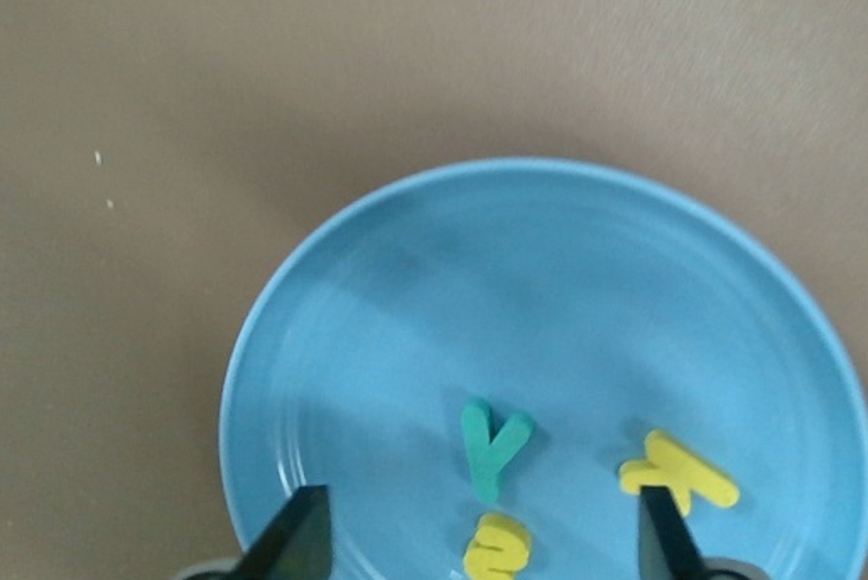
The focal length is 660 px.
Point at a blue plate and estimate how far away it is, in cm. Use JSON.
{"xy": [537, 290], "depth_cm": 20.5}
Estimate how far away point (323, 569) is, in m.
0.15
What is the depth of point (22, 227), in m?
0.23
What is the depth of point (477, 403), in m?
0.21
